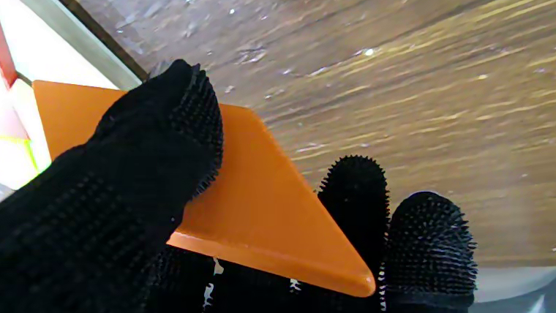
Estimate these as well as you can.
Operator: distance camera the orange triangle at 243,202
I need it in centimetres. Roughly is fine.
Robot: 10 cm
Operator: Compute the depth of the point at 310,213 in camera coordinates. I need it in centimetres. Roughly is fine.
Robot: 10 cm
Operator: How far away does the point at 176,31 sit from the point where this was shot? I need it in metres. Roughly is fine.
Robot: 0.14 m
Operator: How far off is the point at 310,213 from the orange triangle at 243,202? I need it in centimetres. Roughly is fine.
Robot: 2 cm
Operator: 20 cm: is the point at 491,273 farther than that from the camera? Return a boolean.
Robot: true
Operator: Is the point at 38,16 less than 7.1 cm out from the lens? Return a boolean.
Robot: false
